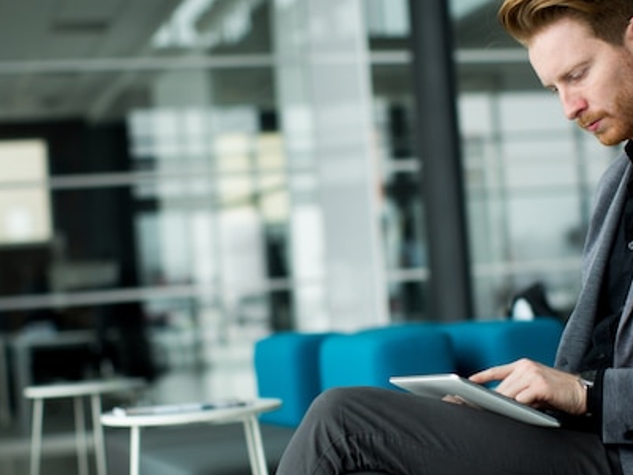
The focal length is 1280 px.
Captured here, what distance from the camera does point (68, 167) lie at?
1020 centimetres

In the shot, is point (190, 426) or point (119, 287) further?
point (119, 287)

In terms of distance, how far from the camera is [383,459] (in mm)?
2066

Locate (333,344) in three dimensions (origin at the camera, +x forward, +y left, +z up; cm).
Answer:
(396, -5, -33)

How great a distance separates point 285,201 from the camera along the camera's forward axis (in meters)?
10.5

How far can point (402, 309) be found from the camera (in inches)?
411

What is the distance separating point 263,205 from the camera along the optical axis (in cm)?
1048

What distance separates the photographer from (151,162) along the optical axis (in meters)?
10.3

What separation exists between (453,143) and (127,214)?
3.66 meters

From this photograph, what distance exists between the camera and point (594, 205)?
8.17 ft

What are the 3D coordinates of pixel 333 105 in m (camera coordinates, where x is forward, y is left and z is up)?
(10.47, -0.14, 1.07)

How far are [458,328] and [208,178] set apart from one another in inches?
254

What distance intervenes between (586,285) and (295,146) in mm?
8200

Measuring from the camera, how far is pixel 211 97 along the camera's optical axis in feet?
33.9

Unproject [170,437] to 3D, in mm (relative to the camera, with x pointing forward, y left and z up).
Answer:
(4577, 521, -713)

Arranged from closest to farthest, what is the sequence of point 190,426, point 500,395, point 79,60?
point 500,395 < point 190,426 < point 79,60

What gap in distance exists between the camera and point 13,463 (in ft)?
30.1

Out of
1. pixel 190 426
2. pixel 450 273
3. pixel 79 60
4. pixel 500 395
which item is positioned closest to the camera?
pixel 500 395

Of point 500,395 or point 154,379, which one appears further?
point 154,379

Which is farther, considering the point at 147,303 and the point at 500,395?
the point at 147,303

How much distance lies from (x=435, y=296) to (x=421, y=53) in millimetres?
1433

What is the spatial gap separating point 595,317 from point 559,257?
8.79m

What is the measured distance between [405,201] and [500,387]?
8.46 m
